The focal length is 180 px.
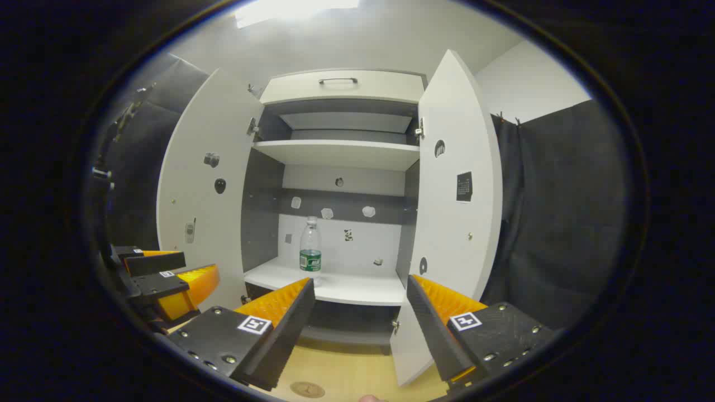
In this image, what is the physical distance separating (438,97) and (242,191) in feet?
1.778

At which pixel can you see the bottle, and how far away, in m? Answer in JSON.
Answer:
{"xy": [310, 248], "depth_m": 0.462}

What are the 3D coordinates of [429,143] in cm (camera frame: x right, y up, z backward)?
(15.6, 15.4, -34.6)

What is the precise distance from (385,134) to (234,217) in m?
0.657

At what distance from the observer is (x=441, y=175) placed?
0.946 feet

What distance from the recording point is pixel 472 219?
0.595 ft

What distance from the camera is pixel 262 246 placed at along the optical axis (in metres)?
0.554

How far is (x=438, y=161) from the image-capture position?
303 mm

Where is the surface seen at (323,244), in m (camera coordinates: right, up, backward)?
(-0.136, -0.173, -0.666)

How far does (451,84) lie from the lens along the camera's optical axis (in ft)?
0.660

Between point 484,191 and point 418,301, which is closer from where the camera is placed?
point 418,301

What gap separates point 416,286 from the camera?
12.1 centimetres

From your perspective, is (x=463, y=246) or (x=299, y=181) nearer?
(x=463, y=246)

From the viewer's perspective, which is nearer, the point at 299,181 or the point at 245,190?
the point at 245,190

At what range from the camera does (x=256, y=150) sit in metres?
0.464

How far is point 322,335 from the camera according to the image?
1.423 ft

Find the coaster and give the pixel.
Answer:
(307, 389)

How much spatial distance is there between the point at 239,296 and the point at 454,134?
677 mm

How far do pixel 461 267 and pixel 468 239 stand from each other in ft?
0.138
